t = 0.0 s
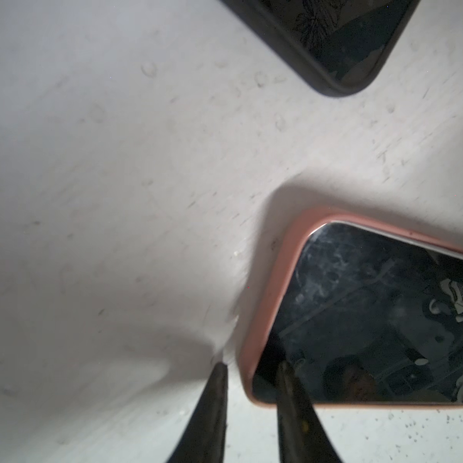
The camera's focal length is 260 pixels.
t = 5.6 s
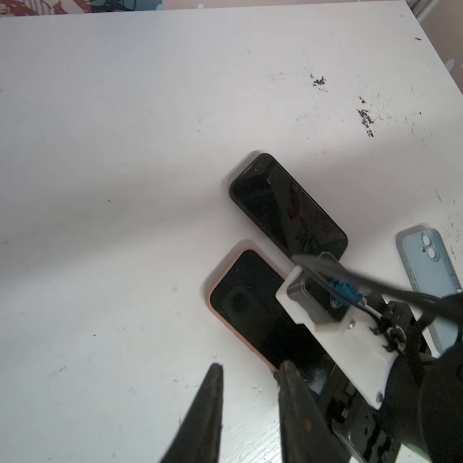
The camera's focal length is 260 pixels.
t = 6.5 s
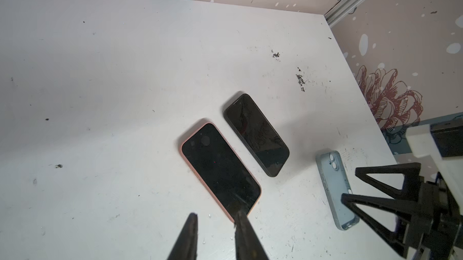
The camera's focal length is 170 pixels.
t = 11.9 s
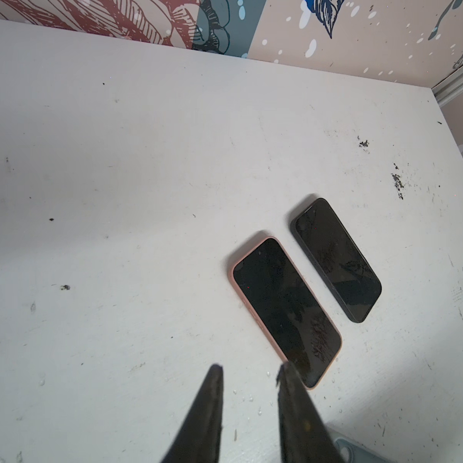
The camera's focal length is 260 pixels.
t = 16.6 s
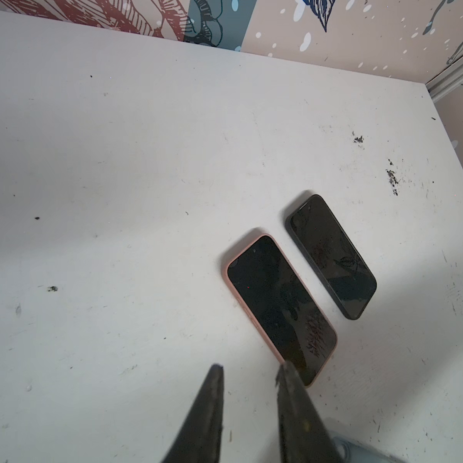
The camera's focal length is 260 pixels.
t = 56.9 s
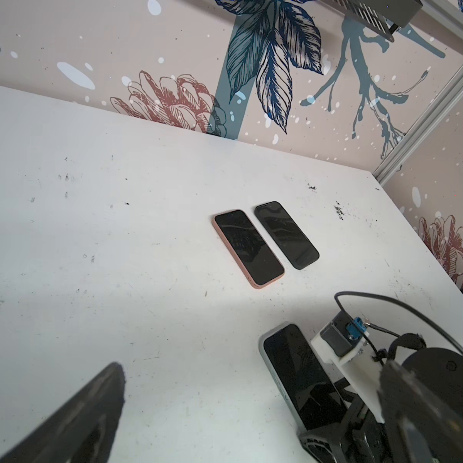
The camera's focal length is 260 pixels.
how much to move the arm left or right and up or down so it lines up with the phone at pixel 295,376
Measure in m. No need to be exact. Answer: right 0.06 m, then down 0.24 m
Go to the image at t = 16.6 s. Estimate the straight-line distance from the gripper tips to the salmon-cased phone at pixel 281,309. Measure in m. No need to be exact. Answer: 0.19 m
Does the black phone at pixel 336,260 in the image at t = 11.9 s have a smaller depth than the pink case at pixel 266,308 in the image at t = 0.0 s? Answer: no
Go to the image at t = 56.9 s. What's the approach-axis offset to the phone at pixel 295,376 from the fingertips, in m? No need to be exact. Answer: 0.16 m
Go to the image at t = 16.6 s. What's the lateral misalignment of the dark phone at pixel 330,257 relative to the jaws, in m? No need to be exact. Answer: right 0.11 m
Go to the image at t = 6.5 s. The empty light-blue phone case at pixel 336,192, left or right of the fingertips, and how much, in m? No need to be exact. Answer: right 0.27 m
